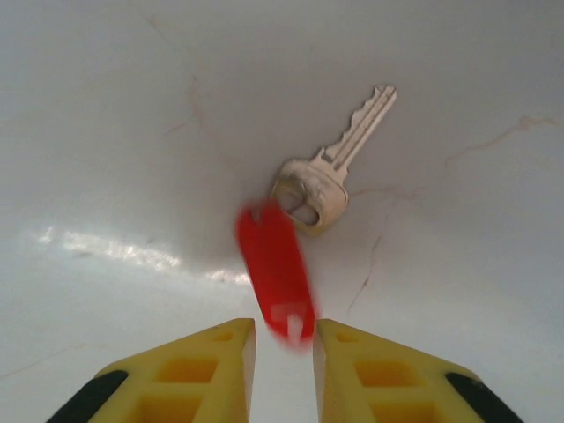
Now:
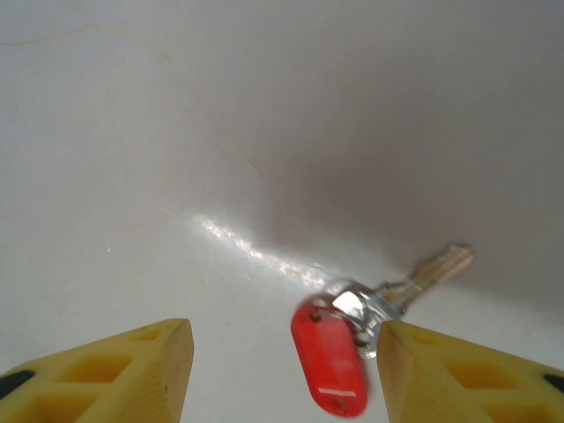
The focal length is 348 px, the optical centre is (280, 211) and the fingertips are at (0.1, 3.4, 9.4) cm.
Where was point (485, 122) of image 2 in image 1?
out of view
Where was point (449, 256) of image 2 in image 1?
[377, 97]
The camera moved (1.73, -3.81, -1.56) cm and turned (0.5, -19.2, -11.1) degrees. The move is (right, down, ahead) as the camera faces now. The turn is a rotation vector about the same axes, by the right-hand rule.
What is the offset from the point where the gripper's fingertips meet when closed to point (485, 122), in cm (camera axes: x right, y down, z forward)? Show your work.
Match in image 1: out of view, so can't triangulate
Depth ~ 9.2 cm
Right of the camera = (x - centre x) * depth / focal length = (485 - 280) * 9.2 / 348 = 5.4 cm
Down from the camera = (y - centre y) * depth / focal length = (122 - 211) * 9.2 / 348 = -2.4 cm
From the fingertips = (right, down, depth) - fingertips = (5.4, -2.4, 9.2) - (0.1, 3.4, 9.4) = (5.3, -5.8, -0.2) cm
Would closing now pinch that exact spot? no
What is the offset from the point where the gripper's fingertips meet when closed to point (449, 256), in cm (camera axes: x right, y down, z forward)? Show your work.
Match in image 1: (377, 97)
Lens distortion: small
Corrected for the turn = (377, 97) rotated by (-0.5, 19.2, 11.1) degrees = (546, 117)
Parallax in y = 117 - 256 = -139 px
Pixels from centre = 117 - 211 = -94 px
Depth = (focal length * move down - pixels from centre * move ahead) / parallax = (348 * (-3.81) - (-94) * (-1.56)) / (-139) = (-1325.88 - 146.64) / (-139) = -1472.52 / (-139) = 10.6 cm
Right of the camera = (x - centre x) * depth / focal length = (449 - 280) * 10.6 / 348 = 5.1 cm
Down from the camera = (y - centre y) * depth / focal length = (256 - 211) * 10.6 / 348 = 1.4 cm
From the fingertips = (right, down, depth) - fingertips = (5.1, 1.4, 10.6) - (0.1, 3.4, 9.4) = (5.0, -2.0, 1.2) cm
Would closing now pinch that exact spot? no
